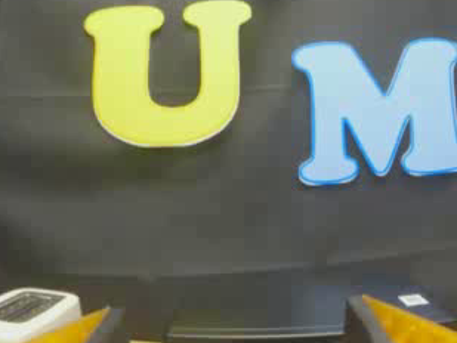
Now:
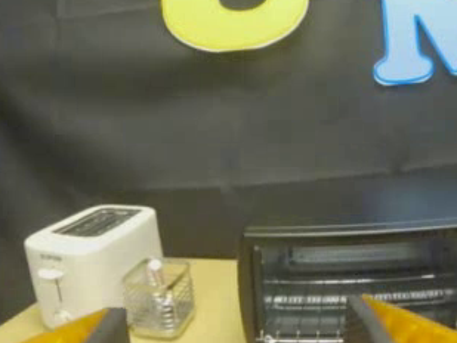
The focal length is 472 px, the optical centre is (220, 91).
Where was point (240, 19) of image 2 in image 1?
[170, 116]
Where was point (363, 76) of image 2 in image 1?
[288, 176]
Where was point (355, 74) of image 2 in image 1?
[281, 174]
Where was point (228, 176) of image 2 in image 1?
[150, 266]
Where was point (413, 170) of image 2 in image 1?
[333, 265]
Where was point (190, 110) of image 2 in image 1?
[114, 200]
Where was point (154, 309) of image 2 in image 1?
out of view
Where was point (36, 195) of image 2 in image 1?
out of view
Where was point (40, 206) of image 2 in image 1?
out of view
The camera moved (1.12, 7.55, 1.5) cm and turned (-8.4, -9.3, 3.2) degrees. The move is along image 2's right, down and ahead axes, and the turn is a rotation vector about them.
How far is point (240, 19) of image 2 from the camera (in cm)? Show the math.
Match in image 1: (170, 116)
Lens distortion: too large to triangulate
Depth ≈ 93.5 cm
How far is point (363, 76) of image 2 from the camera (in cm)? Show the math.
Match in image 1: (288, 176)
Lens distortion: too large to triangulate
Depth ≈ 88.9 cm
